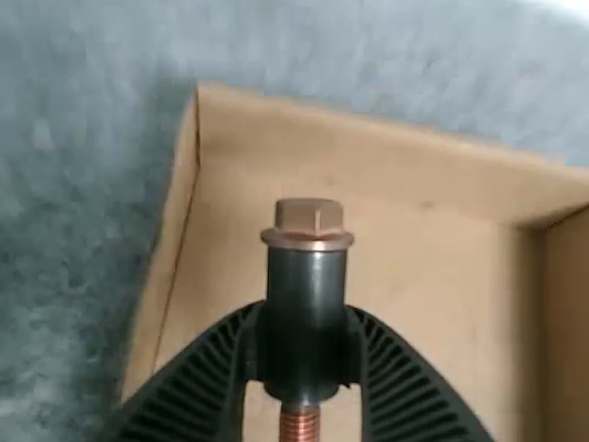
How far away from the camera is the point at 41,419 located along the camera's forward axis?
0.17 metres

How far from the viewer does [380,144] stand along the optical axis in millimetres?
171

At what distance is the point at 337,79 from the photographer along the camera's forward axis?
0.773 ft

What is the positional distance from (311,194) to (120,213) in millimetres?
76

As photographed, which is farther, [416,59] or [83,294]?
[416,59]

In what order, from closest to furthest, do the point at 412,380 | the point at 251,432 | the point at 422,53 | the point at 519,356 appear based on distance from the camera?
the point at 412,380, the point at 251,432, the point at 519,356, the point at 422,53

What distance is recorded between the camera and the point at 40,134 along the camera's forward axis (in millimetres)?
204

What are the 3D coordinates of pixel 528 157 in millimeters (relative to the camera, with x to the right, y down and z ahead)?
(84, -23, 173)

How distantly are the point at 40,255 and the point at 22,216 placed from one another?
17 mm

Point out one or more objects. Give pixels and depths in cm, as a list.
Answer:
- black sleeve (307,302): 11.2 cm
- cardboard box (450,191): 19.3 cm
- copper bolt (308,225): 11.0 cm

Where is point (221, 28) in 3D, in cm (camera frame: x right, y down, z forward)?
(-3.3, -8.9, 23.5)

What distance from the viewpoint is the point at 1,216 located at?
19.1cm

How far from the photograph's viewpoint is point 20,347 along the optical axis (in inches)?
6.98

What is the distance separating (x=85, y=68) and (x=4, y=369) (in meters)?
0.12

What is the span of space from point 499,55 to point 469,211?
10.2 cm

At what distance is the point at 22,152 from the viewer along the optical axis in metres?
0.20

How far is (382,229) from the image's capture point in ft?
0.69

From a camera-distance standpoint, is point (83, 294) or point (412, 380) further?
point (83, 294)
